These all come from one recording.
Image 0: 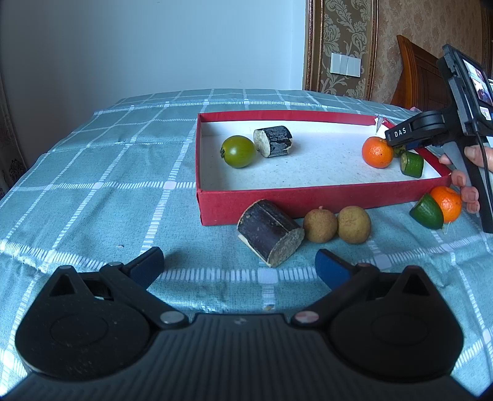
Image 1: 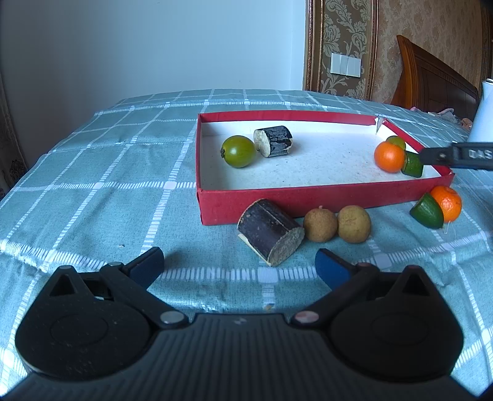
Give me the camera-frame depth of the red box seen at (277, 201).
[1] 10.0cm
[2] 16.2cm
[2] 16.2cm
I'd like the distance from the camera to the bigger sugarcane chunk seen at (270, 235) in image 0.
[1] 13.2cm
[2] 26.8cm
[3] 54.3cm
[1] 13.2cm
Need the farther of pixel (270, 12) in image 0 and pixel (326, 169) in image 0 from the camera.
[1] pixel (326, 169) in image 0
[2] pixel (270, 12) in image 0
[2] pixel (270, 12) in image 0
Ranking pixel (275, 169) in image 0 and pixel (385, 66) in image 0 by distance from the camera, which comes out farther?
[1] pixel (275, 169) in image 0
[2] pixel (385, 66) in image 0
[2] pixel (385, 66) in image 0
